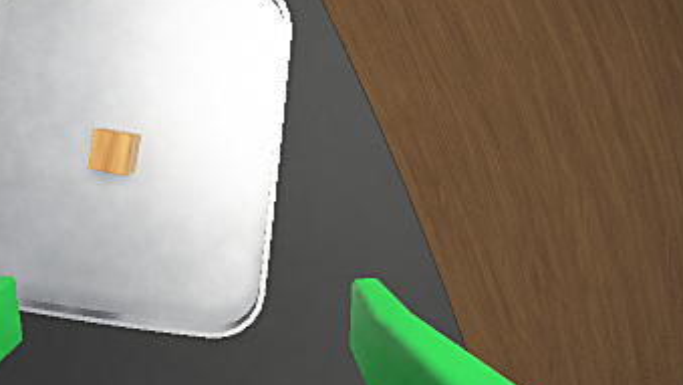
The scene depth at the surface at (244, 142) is sixteen inches.
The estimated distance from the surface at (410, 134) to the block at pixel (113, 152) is forty-one inches.
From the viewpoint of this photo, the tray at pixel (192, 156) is sixteen inches away.
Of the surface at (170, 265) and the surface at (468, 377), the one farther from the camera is the surface at (170, 265).
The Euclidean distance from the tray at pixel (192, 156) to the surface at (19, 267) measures seven inches.
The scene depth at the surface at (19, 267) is sixteen inches.
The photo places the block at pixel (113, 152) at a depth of fifteen inches.
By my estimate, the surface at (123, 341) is seventeen inches from the camera.
